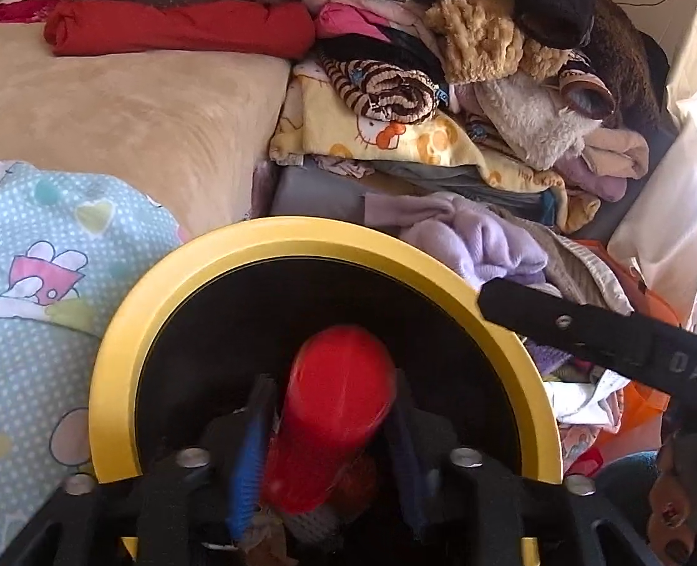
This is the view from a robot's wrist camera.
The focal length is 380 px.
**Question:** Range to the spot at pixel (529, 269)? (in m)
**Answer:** 0.569m.

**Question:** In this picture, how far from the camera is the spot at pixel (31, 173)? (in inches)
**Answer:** 7.6in.

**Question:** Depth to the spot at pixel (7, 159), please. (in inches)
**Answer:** 9.7in.

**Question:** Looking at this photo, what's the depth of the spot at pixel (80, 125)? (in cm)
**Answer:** 31.3cm.

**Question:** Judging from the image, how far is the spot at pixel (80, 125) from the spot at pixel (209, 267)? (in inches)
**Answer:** 11.0in.

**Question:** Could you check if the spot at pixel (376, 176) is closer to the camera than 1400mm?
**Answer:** Yes.

